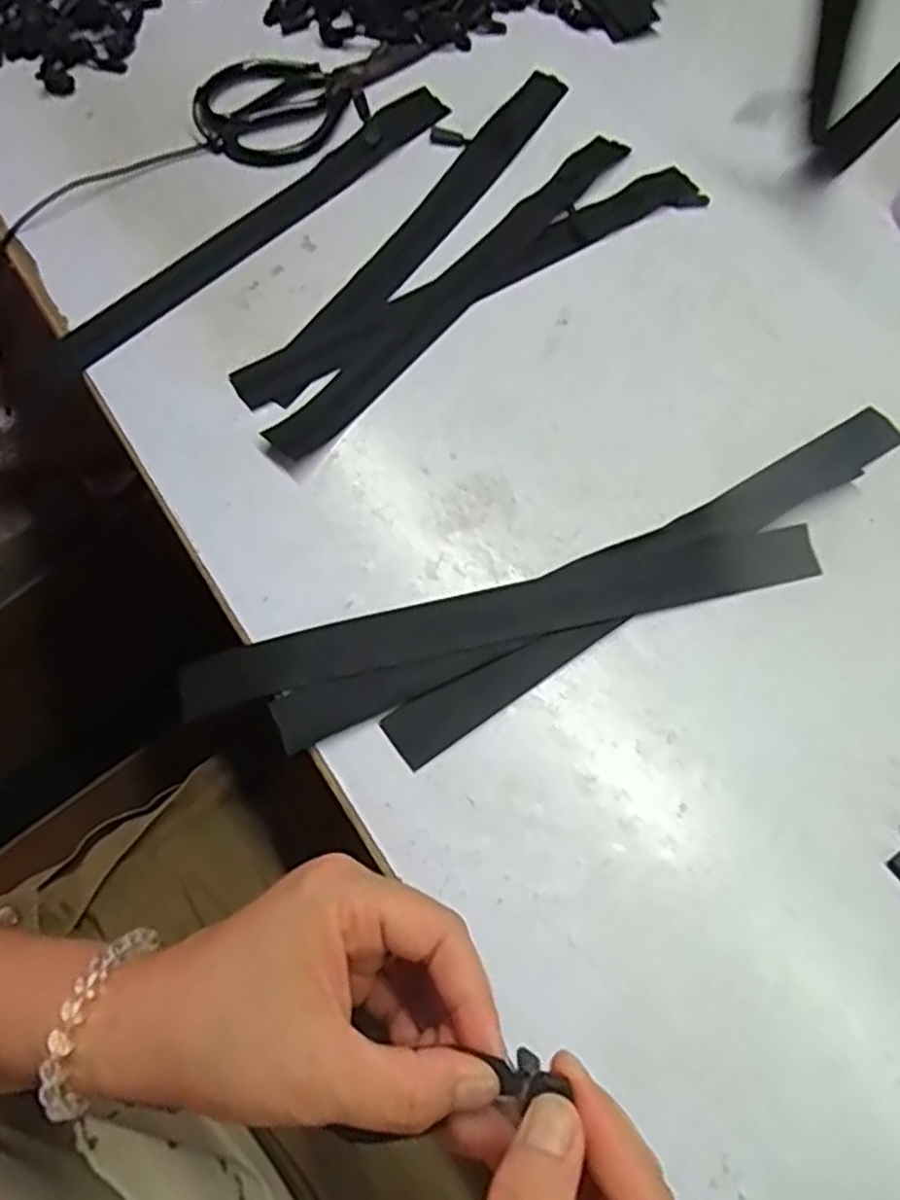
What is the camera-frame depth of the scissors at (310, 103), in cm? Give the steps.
Edge pixels: (198, 86), (423, 59)
True size across the line of sight ~ 17.0 cm
Apparent size = sqrt((423 - 198)**2 + (86 - 59)**2) = 227 px
Focal length ~ 740 px
Depth = focal length * true size / apparent size = 740 * 17.0 / 227 = 55.4 cm
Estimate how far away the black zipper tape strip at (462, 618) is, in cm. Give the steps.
Edge pixels: (181, 686), (811, 542)
True size across the line of sight ~ 34.7 cm
Apparent size = sqrt((811 - 181)**2 + (686 - 542)**2) = 646 px
Depth = focal length * true size / apparent size = 740 * 34.7 / 646 = 39.7 cm
